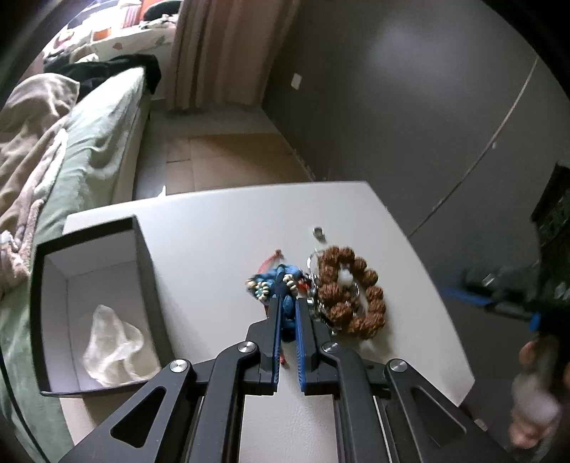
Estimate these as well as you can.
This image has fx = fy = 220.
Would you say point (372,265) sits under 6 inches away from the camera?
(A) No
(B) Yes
(A)

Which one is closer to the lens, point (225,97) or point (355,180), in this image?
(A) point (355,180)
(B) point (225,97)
(A)

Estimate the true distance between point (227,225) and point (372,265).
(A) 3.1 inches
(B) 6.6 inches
(B)

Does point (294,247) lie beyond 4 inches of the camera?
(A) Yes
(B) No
(A)

